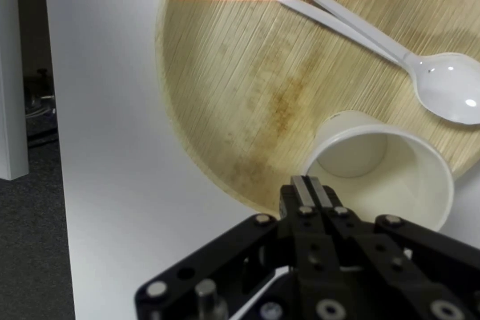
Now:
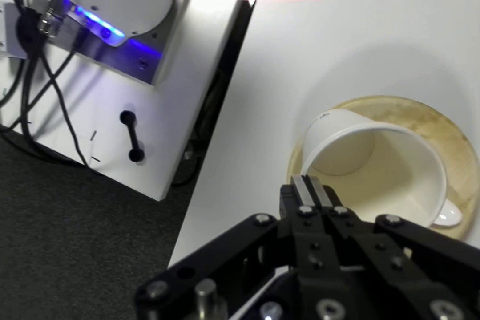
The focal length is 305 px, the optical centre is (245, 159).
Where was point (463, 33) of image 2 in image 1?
out of view
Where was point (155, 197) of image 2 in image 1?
[2, 175]
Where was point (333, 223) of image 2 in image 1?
on the gripper
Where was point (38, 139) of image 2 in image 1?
out of view
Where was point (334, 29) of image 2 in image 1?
out of view
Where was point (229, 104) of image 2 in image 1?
out of view
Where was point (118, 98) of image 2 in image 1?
out of view
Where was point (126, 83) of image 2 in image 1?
out of view
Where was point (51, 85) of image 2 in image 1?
out of view
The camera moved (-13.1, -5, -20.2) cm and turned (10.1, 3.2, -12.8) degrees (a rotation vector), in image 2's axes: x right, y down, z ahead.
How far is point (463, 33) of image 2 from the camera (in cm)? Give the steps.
In image 1: out of view, so can't triangulate
Depth ≈ 43.2 cm
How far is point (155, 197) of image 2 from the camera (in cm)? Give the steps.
In image 1: (2, 175)
Lens distortion: small
Without the rotation = (2, 175) rotated by (-10.1, -3.2, 12.8) degrees = (-33, 171)
Parallax in x = -33 − 155 = -188 px
Pixels from centre = -33 − 245 = -278 px
Depth = (focal length × move right − pixels from centre × move ahead) / parallax = (305 × (-13.1) − (-278) × (-20.2)) / (-188) = (-3995.5 − 5615.6) / (-188) = -9611.1 / (-188) = 51.1 cm
